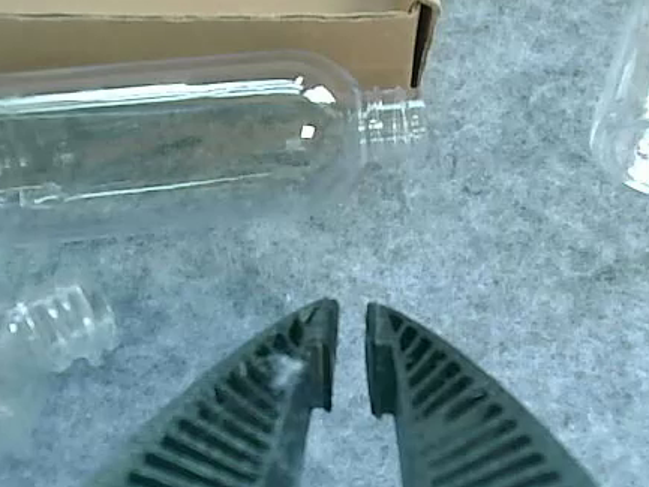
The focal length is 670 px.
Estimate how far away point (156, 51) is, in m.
0.163
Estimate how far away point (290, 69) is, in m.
0.159
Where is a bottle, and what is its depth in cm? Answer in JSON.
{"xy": [84, 153], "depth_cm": 15.9}
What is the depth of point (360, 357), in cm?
16.0
